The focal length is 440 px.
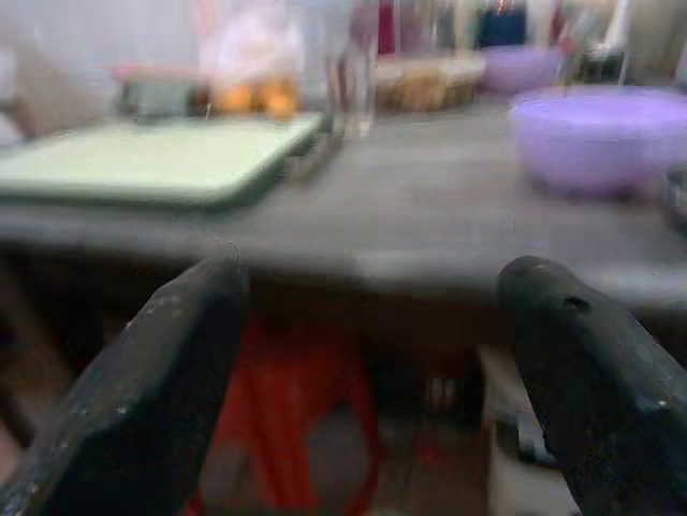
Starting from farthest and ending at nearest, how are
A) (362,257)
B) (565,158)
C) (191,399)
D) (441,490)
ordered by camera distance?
(441,490)
(565,158)
(362,257)
(191,399)

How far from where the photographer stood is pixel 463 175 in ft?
1.282

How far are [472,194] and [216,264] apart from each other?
29.9cm

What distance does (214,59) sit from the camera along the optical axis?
0.596 metres

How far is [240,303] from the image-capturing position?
9.3cm

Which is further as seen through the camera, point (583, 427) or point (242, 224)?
point (242, 224)

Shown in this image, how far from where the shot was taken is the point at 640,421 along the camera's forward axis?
0.187ft

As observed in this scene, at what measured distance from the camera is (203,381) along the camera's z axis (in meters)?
0.073

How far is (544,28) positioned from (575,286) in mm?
808

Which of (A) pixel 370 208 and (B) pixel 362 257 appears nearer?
(B) pixel 362 257

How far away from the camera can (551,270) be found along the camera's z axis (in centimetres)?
8.8

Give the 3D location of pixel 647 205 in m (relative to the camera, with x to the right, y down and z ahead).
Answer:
(0.216, -0.041, 0.310)

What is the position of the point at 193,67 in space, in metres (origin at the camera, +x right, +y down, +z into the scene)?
(-0.216, -0.274, 0.605)

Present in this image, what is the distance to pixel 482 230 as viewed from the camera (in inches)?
11.70

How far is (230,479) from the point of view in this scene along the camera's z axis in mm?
791

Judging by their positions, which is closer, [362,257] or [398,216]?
[362,257]

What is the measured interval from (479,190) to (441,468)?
0.703 meters

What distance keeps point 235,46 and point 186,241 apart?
0.405 meters

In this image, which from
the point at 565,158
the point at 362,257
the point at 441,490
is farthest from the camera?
the point at 441,490

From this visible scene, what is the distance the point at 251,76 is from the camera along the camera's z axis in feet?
1.985

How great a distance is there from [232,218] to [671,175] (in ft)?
1.064

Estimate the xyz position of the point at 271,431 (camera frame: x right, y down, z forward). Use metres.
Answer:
(-0.100, 0.221, 0.567)

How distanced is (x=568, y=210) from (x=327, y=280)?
183 millimetres
